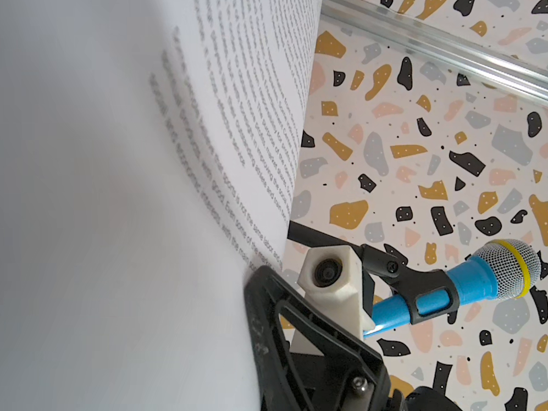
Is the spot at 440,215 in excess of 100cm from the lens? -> No
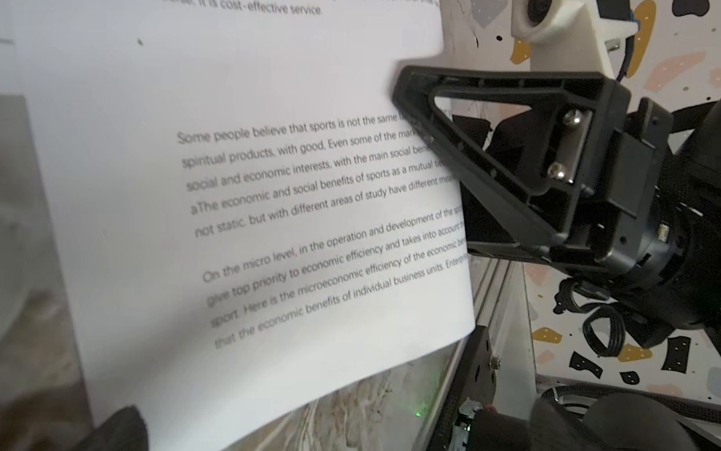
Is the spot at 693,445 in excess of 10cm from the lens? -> Yes
